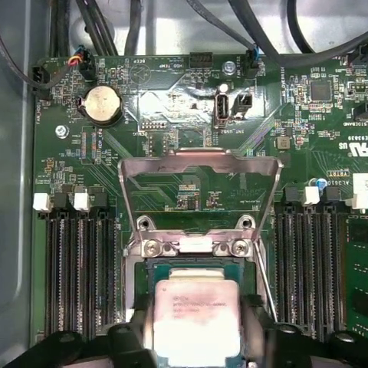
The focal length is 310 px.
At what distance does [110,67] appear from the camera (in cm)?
17.4

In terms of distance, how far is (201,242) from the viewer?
0.16m

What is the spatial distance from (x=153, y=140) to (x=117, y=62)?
0.05m

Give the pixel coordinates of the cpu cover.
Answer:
[167, 160]

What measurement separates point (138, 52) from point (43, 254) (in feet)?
0.43

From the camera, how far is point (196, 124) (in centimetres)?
17.1

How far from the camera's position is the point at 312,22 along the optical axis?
189mm

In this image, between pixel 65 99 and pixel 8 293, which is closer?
pixel 8 293

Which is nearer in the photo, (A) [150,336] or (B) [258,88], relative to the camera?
(A) [150,336]

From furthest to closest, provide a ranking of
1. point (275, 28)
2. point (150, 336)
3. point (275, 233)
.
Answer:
point (275, 28) → point (275, 233) → point (150, 336)

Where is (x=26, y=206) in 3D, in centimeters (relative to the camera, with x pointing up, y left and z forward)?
(-1.2, 8.6, 16.3)

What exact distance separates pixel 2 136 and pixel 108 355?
111mm

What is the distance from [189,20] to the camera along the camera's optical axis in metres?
0.19

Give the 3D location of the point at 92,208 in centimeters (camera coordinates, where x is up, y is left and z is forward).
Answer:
(-1.3, 4.8, 15.7)

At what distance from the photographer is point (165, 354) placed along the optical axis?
0.15 meters

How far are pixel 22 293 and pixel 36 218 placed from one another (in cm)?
4.0

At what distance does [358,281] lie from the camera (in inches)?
5.84

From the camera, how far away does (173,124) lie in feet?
0.56

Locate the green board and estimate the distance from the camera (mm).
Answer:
(304, 154), 170 mm
